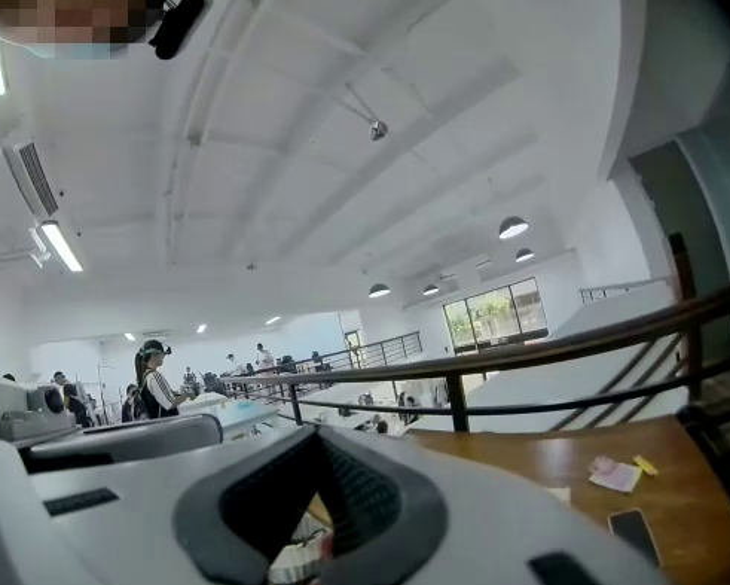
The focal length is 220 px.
> Compute the depth of the spot at (113, 316) in camera coordinates.
249cm
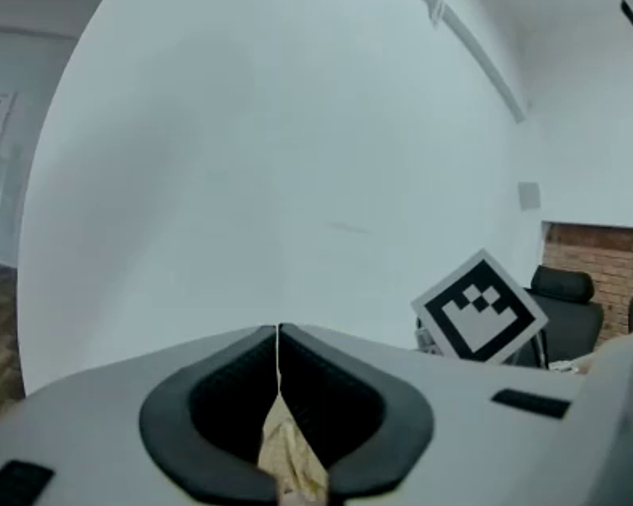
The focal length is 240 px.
> Compute the depth of the spot at (358, 273) in camera coordinates.
64cm
